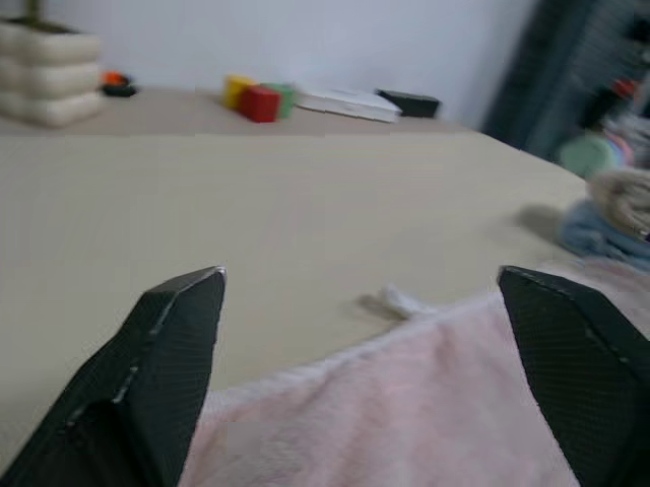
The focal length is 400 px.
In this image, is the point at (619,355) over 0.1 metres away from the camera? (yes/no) no
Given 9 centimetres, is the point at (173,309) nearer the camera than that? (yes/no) yes
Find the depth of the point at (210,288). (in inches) 3.7 inches
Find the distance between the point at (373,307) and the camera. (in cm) 24.6 centimetres
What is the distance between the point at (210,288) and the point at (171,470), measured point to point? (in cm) 3.9 centimetres
